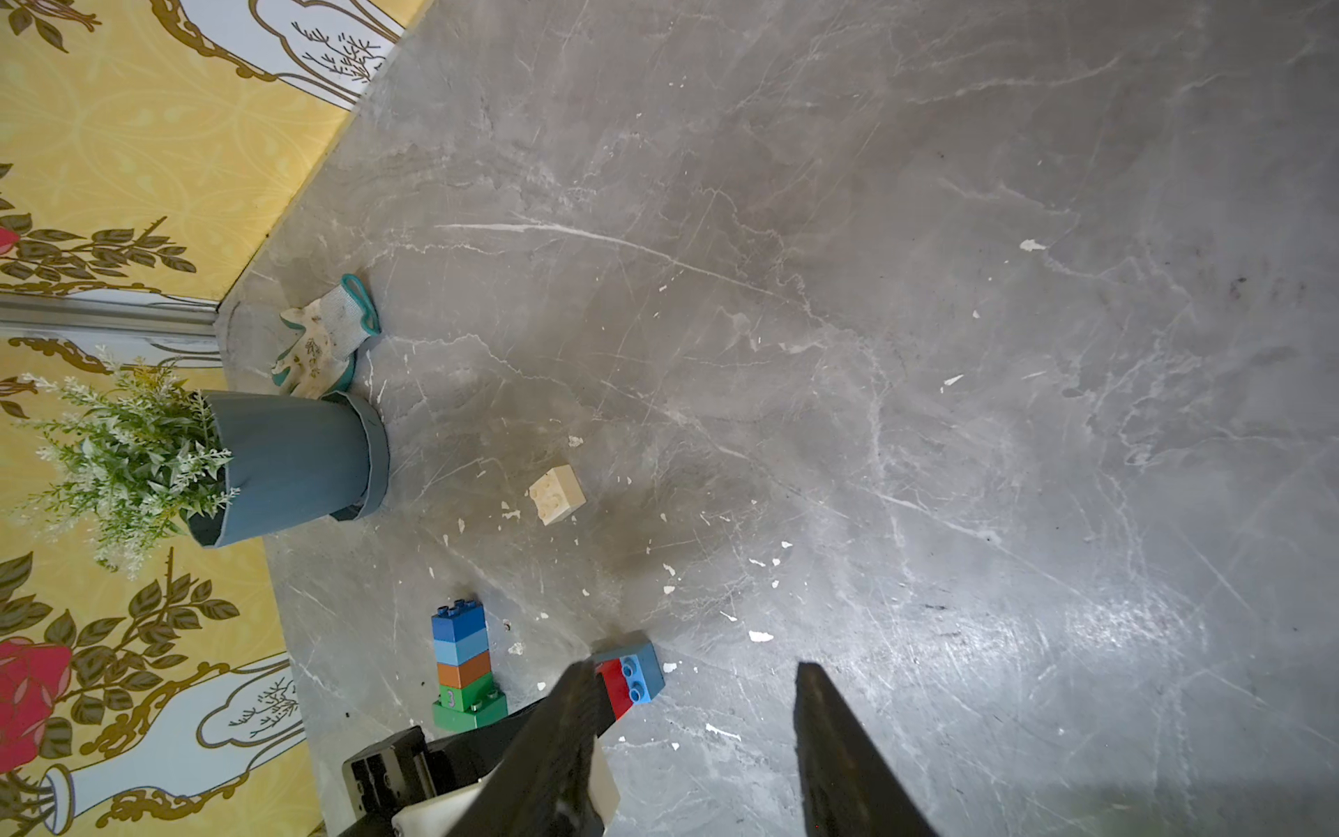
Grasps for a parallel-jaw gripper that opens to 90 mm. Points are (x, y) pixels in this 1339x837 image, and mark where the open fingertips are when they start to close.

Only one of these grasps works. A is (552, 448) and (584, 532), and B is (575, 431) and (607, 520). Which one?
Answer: A

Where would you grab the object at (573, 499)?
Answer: [[549, 439], [579, 546]]

